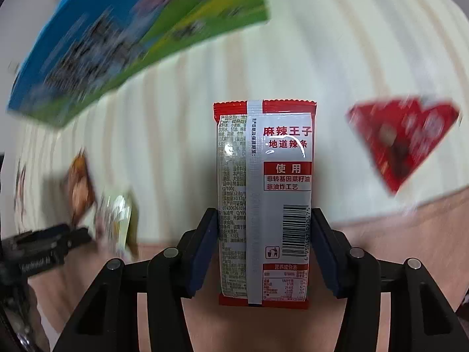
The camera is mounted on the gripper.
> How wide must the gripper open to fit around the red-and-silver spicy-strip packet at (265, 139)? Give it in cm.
4.7 cm
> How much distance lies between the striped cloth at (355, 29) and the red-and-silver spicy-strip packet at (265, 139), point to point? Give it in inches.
4.5 in
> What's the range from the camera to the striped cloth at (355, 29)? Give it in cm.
12.2 cm
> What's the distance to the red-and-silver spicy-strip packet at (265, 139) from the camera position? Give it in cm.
10.0 cm
